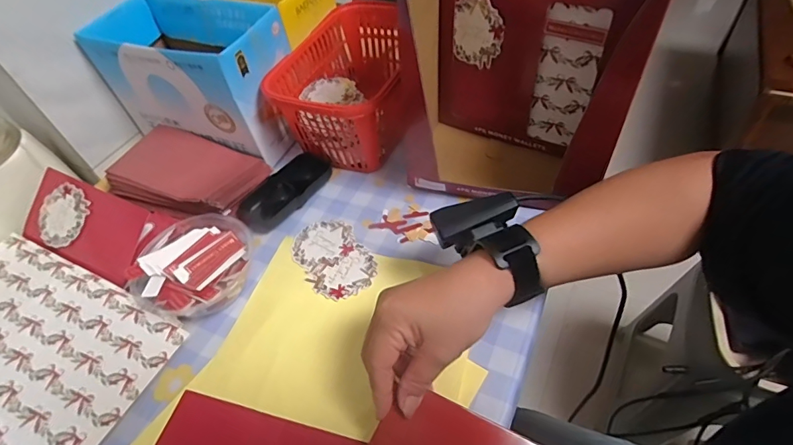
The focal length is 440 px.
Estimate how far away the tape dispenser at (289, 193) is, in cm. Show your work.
Endpoints: (246, 225), (321, 157)
True span ~ 11.8 cm
Span in pixels = sqrt((321 - 246)**2 + (225 - 157)**2) = 101 px
Depth = focal length * true span / span in pixels = 440 * 11.8 / 101 = 51.4 cm
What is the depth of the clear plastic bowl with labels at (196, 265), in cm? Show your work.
Endpoints: (129, 269), (248, 268)
True span ~ 12.0 cm
Span in pixels = sqrt((248 - 129)**2 + (269 - 268)**2) = 119 px
Depth = focal length * true span / span in pixels = 440 * 12.0 / 119 = 44.4 cm
